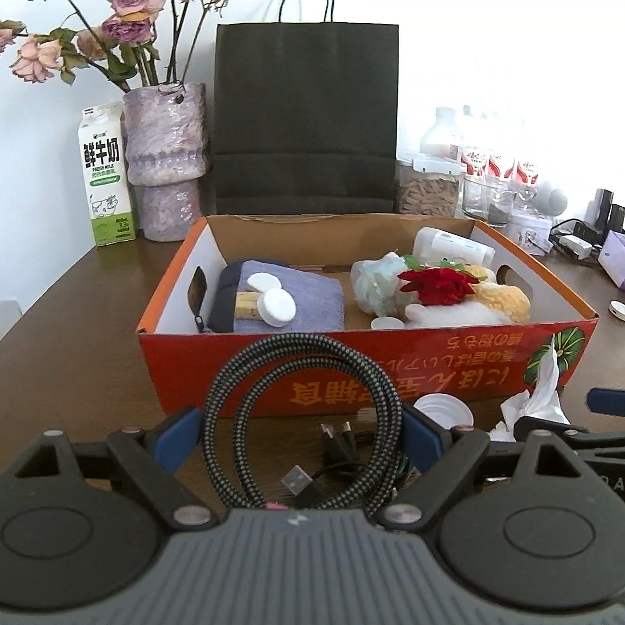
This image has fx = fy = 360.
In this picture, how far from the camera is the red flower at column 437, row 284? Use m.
0.264

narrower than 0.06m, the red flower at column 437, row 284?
Yes.

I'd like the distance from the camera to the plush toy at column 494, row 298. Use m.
0.254

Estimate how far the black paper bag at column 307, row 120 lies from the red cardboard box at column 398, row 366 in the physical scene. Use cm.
37.8

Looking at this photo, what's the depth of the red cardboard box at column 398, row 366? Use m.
0.209

